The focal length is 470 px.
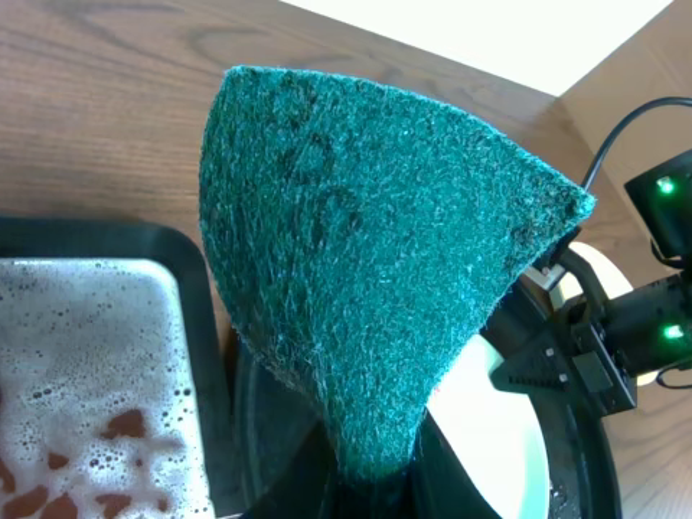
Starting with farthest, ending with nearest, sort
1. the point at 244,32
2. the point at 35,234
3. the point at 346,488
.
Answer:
the point at 244,32, the point at 35,234, the point at 346,488

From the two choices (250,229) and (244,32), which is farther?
(244,32)

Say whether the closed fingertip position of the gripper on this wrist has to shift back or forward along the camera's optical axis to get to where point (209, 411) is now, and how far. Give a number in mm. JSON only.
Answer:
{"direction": "forward", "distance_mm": 153}

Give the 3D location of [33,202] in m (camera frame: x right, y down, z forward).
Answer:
(-0.174, -0.032, 0.271)

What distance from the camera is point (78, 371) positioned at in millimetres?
231

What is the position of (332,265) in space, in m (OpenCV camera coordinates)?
(-0.002, 0.001, 0.079)

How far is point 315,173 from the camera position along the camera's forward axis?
0.267ft

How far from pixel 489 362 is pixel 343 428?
0.35 m

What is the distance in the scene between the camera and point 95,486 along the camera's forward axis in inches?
8.38

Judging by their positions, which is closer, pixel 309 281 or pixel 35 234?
pixel 309 281

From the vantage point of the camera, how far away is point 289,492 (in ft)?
0.20

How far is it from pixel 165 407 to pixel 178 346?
3.3cm

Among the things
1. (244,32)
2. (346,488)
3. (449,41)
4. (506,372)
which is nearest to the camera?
(346,488)

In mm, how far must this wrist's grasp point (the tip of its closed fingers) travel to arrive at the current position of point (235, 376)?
180

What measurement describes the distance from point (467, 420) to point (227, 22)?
1.374 ft

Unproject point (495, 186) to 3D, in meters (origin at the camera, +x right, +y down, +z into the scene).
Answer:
(0.026, -0.013, 0.080)

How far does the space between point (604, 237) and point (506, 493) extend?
53.1 centimetres

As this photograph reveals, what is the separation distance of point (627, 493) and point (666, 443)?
14.0 cm

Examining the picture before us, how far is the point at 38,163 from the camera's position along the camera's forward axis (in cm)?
28.3

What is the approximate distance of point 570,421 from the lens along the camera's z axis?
1.433 feet

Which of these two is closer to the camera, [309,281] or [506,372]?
[309,281]

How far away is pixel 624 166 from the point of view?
847 mm

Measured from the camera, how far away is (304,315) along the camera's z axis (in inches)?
3.13

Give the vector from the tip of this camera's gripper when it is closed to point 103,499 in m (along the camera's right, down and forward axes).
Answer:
(-0.112, 0.072, 0.117)

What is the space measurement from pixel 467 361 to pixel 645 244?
2.087 ft

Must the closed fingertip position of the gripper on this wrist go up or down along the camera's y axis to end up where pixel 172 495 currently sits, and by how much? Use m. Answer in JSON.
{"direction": "down", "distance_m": 0.078}

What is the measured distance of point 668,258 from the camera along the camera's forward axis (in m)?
0.29
